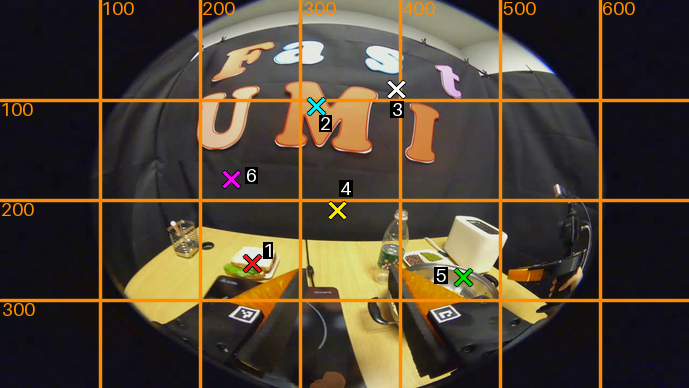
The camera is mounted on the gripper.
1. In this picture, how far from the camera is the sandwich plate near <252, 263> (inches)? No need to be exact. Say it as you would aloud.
fourteen inches
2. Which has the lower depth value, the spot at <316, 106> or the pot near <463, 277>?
the pot near <463, 277>
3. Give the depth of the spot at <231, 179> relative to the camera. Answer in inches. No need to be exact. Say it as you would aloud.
twenty-two inches
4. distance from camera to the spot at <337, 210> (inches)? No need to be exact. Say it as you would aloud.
twenty-six inches
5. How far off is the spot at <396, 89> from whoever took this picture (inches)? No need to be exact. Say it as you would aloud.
twenty-two inches
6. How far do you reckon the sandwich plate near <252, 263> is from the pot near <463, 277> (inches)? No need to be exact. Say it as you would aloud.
twenty-two inches
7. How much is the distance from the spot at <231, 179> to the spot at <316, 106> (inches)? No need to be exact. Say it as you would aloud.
eighteen inches
